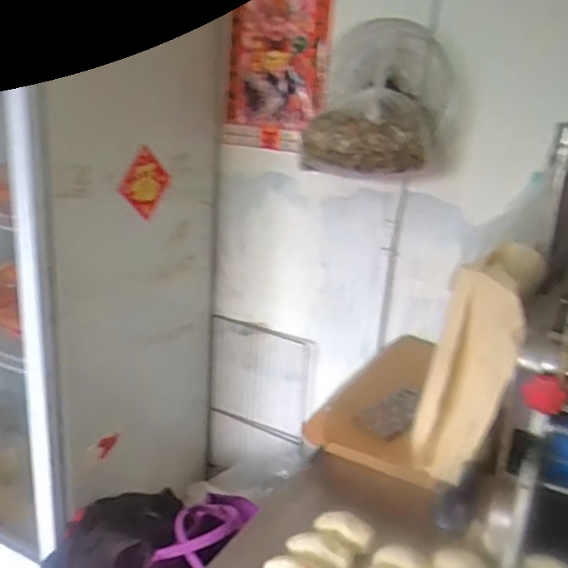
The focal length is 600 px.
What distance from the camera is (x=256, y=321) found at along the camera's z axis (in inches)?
61.15

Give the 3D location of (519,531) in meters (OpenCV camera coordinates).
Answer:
(0.313, 0.328, 0.801)

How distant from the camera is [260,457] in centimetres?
155.8

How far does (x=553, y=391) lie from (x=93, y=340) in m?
0.887

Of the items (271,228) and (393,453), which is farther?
(271,228)

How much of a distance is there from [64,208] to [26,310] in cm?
20.1

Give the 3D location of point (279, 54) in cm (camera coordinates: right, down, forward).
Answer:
(-1.0, -50.7, 133.0)

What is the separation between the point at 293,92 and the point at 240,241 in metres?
0.386

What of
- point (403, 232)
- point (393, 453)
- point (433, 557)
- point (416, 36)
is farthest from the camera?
point (403, 232)

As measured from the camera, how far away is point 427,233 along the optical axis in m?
1.254

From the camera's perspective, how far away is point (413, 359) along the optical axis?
109.1 centimetres

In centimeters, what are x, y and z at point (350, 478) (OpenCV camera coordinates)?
(11.4, 33.6, 103.9)

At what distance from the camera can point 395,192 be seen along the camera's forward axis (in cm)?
125.5

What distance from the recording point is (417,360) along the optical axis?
1086mm

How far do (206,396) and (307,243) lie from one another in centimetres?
54.1

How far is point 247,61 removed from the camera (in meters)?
1.366

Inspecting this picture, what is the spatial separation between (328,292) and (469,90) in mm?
542

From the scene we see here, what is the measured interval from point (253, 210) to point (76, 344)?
526mm

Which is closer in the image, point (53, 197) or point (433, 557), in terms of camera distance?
point (433, 557)

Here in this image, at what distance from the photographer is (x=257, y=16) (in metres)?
1.342

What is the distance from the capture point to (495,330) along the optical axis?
0.754 meters

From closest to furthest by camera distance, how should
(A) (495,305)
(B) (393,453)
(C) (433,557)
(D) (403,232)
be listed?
(A) (495,305) < (C) (433,557) < (B) (393,453) < (D) (403,232)

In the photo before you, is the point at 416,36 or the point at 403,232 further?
the point at 403,232
